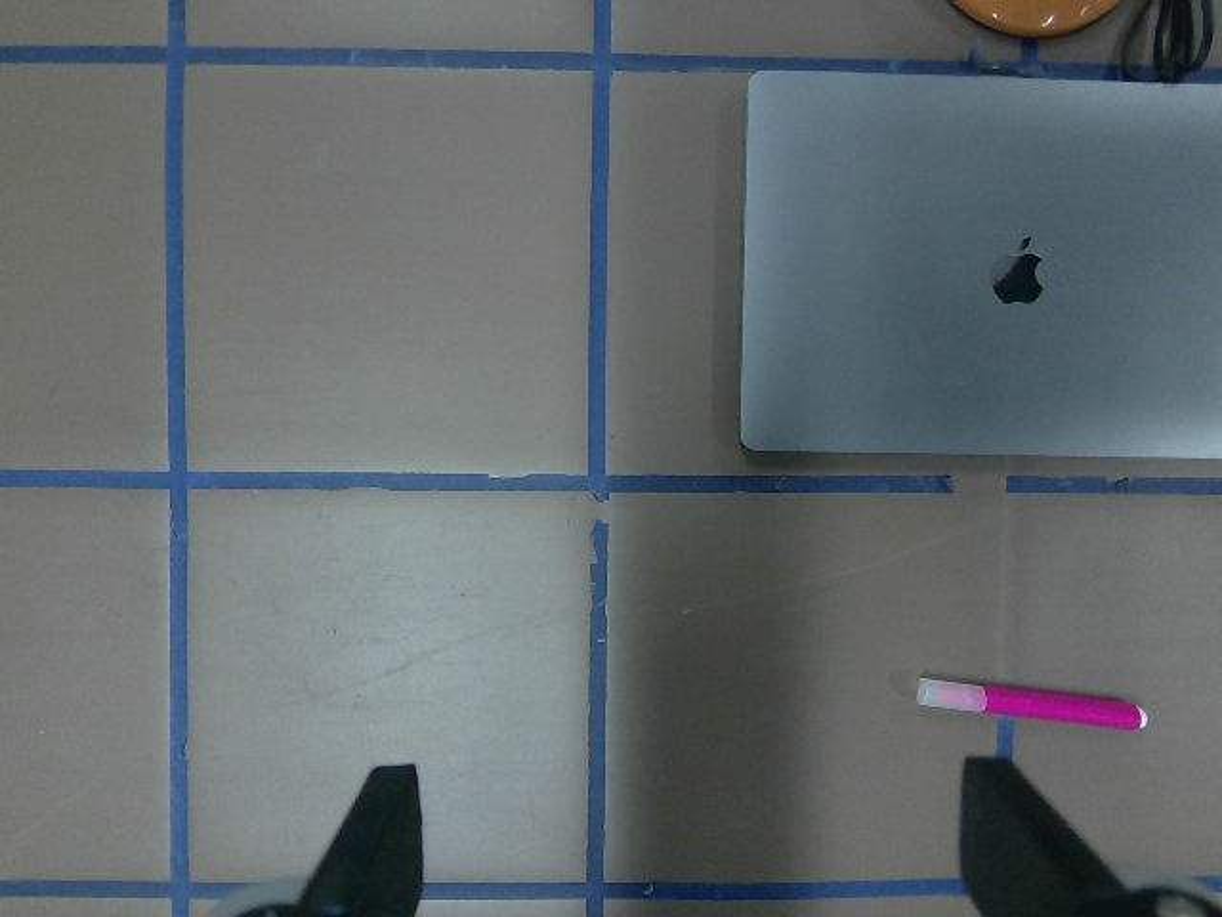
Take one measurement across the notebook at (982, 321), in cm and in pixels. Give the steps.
Physical size: about 21.2 cm
Edge pixels: (980, 454), (987, 78)
Size in pixels = sqrt((987 - 980)^2 + (454 - 78)^2) = 376 px
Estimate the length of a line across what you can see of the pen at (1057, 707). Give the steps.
Physical size: about 13.3 cm
Edge pixels: (919, 691), (1147, 718)
Size in pixels = sqrt((1147 - 919)^2 + (718 - 691)^2) = 230 px
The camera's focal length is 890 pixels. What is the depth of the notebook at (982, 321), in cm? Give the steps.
Distance from the camera = focal length * physical size / size in pixels = 890 * 21.2 / 376 = 50.2 cm
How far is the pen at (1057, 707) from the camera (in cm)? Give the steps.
Distance from the camera = focal length * physical size / size in pixels = 890 * 13.3 / 230 = 51.5 cm
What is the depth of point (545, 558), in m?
0.512
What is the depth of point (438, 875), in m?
0.517
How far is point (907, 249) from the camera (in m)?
0.501
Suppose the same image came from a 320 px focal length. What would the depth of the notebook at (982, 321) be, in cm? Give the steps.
Distance from the camera = focal length * physical size / size in pixels = 320 * 21.2 / 376 = 18.0 cm
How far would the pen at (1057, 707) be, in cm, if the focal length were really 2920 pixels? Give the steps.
Distance from the camera = focal length * physical size / size in pixels = 2920 * 13.3 / 230 = 168.9 cm
